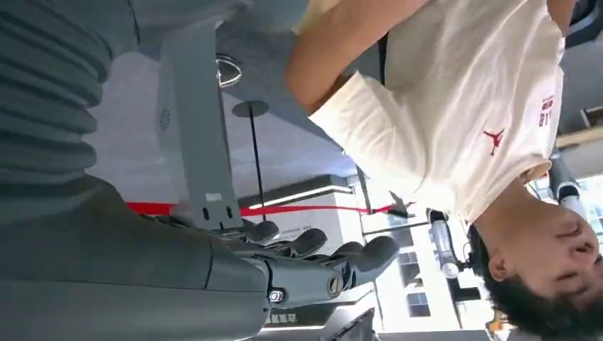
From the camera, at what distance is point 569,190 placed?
1361mm

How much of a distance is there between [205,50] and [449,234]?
4.914 feet

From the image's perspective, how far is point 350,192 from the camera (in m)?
5.498

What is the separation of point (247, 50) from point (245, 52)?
0.031 metres

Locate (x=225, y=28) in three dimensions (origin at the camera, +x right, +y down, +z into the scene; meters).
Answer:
(-0.373, -0.701, 1.482)

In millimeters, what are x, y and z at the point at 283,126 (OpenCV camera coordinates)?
(-172, -423, 2844)

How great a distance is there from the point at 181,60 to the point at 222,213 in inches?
24.46

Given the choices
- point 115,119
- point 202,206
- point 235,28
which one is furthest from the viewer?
point 115,119

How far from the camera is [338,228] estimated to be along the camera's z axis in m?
5.134

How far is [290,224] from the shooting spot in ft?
17.092

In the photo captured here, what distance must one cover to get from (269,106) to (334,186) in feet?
10.131

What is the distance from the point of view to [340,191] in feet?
17.648

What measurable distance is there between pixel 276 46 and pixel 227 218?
1.041m

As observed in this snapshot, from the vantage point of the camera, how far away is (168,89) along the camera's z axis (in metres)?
1.191

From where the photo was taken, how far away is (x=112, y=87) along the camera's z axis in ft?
5.764

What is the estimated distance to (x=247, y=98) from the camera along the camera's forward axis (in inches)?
86.53

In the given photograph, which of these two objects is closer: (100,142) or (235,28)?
(235,28)

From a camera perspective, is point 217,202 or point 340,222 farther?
point 340,222

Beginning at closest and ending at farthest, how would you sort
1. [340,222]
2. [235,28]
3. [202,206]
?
[202,206] < [235,28] < [340,222]

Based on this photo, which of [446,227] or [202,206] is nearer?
[202,206]

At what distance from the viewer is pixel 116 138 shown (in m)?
2.379

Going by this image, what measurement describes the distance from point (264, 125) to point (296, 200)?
110.96 inches

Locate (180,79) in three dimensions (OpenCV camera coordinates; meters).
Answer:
(-0.468, -0.357, 1.178)
